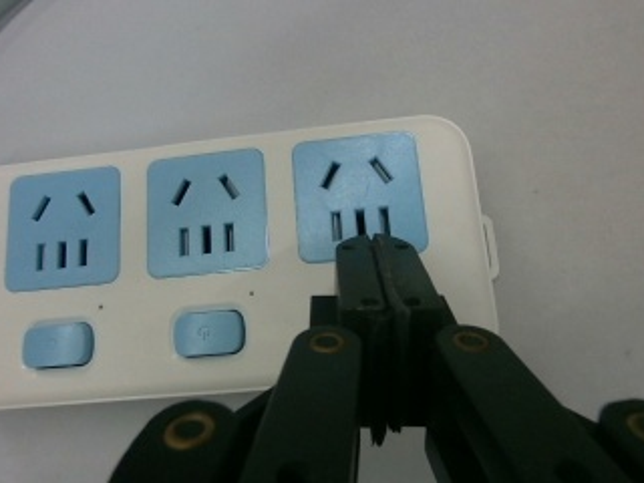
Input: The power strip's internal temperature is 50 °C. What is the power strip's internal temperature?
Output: 50 °C
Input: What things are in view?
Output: A white and blue power strip on a pale surface, and a dark gripper.
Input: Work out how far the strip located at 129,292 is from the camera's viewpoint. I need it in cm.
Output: around 12.1 centimeters
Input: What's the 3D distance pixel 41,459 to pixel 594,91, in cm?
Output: around 22.5 centimeters
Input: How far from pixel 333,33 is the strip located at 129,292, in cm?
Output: around 11.7 centimeters
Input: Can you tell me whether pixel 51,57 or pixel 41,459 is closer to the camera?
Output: pixel 41,459
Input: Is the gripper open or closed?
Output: The gripper is closed.
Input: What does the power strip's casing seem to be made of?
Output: Hard plastic
